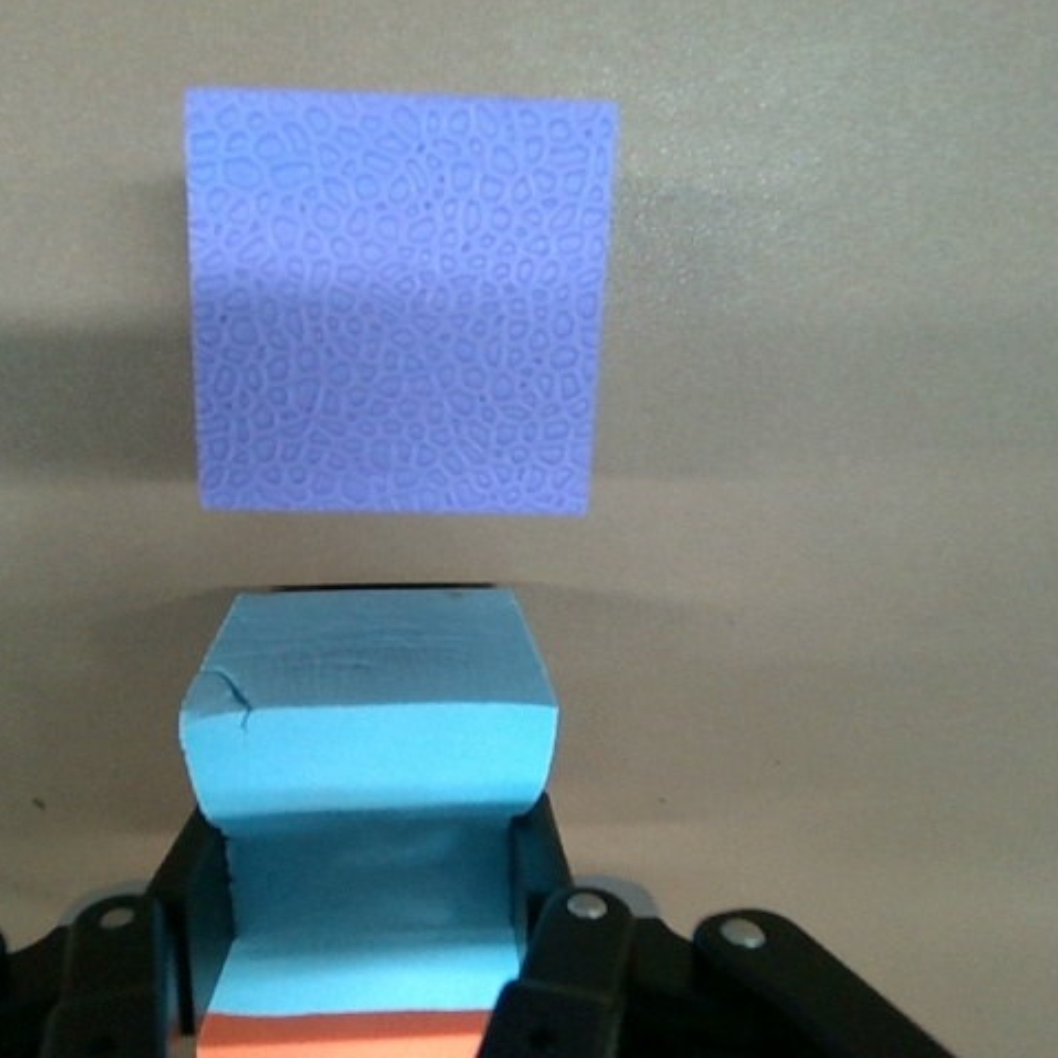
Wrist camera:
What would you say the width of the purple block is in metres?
Around 0.056 metres across.
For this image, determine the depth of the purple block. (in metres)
About 0.114 metres from the camera.
